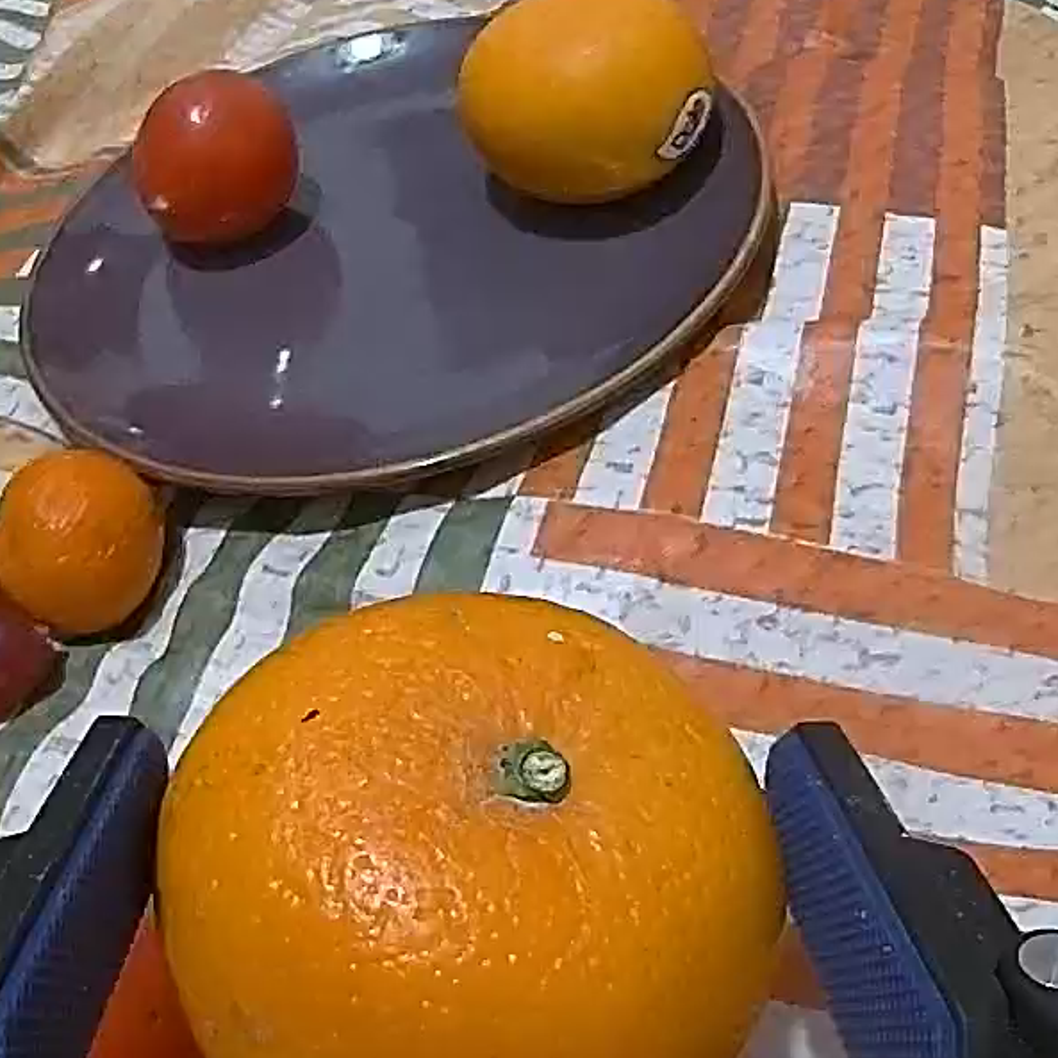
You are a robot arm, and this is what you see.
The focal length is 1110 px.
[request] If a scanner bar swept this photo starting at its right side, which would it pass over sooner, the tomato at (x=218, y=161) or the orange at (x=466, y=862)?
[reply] the orange
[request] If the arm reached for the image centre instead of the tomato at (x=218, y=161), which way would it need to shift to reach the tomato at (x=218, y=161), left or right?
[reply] left
